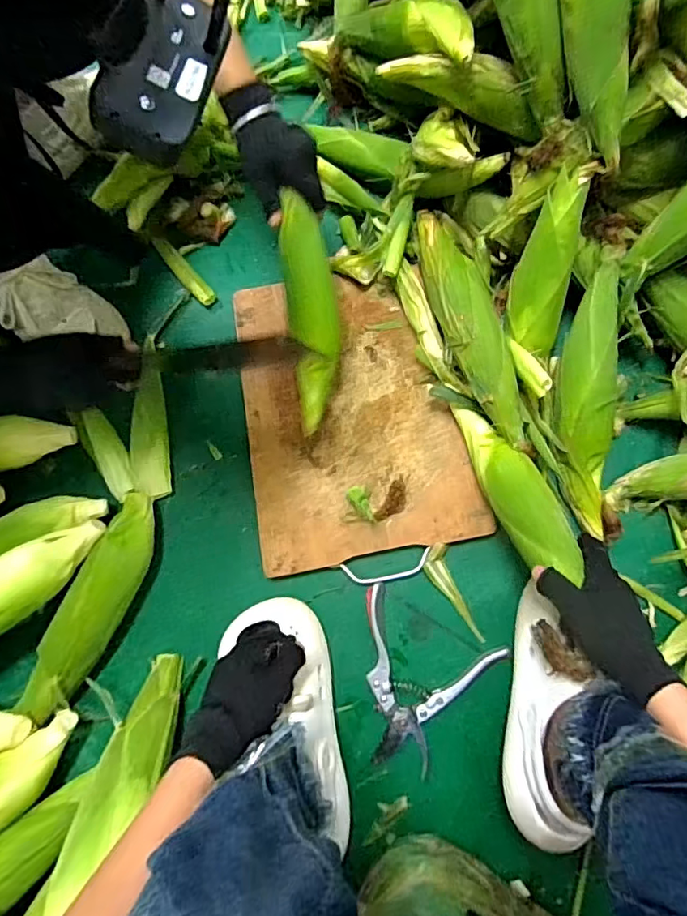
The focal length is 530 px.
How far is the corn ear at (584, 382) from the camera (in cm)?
63.0
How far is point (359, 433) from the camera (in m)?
0.659
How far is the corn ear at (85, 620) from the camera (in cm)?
59.3
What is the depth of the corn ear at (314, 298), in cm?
62.7
